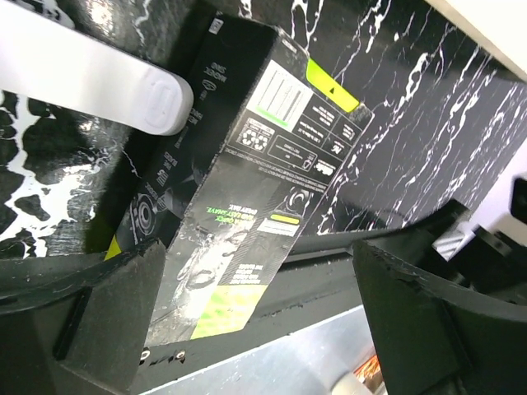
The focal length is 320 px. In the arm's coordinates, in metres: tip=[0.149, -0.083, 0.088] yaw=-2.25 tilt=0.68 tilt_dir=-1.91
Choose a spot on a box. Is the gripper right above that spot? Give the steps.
Box: at (233, 188)
Going straight down, the gripper lands at: (228, 210)
Error right in the image ≈ 0.004 m
Error up in the image ≈ 0.013 m
Image right, in the arm's axes = (cos(yaw), sin(yaw)) = (cos(-2.25), sin(-2.25)) = (-0.628, -0.778)
Image up, in the arm's axes = (-sin(yaw), cos(yaw)) = (0.778, -0.628)
Move = error right * image right + error up * image up = 0.004 * (-0.628, -0.778) + 0.013 * (0.778, -0.628) = (0.008, -0.011) m
Goal = tip + move = (0.149, -0.083) + (0.008, -0.011) = (0.157, -0.094) m
Distance to move = sqrt(0.008^2 + (-0.011)^2) = 0.014 m
Lined up (within 0.02 m)? 0.014 < 0.02, so yes
